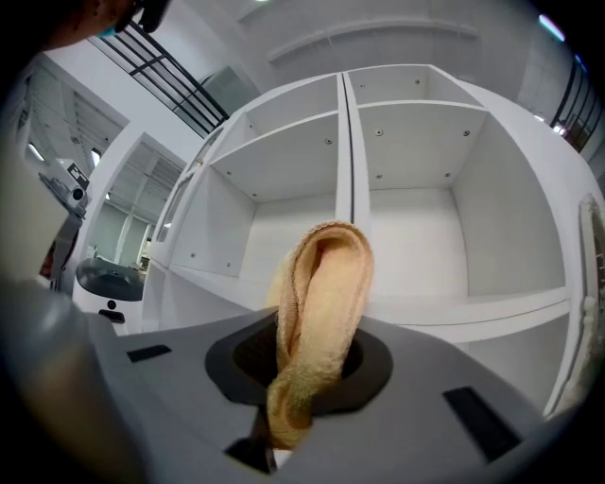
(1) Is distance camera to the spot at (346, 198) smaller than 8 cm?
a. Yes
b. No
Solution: b.
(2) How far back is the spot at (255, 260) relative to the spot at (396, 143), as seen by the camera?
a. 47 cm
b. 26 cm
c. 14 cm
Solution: b.
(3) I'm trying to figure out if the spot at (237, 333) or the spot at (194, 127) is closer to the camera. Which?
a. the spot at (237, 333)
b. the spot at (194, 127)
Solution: a.
